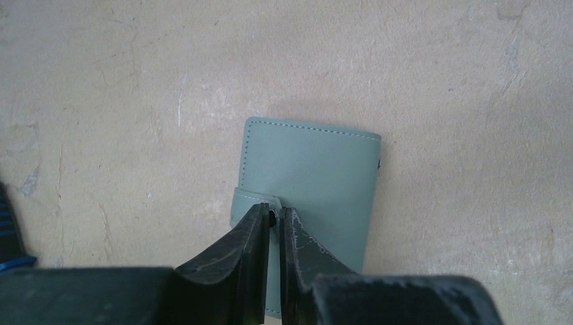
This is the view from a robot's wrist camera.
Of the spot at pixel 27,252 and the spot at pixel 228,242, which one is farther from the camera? the spot at pixel 27,252
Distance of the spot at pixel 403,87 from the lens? about 17.0 cm
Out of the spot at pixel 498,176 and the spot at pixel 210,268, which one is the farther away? the spot at pixel 498,176
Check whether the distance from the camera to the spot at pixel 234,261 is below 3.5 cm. nope
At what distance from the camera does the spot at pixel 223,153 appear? about 19.4 cm
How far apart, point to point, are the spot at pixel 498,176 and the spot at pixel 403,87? about 7.1 cm
